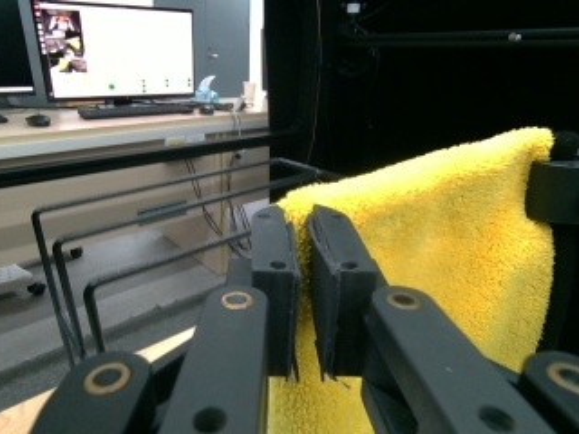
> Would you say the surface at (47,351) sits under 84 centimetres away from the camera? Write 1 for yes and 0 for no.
0
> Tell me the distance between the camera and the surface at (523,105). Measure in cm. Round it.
109 centimetres.
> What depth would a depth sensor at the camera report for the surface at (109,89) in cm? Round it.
154 centimetres.
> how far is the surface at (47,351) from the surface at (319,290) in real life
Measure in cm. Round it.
154 centimetres.
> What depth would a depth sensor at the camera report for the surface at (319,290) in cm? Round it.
9 centimetres.
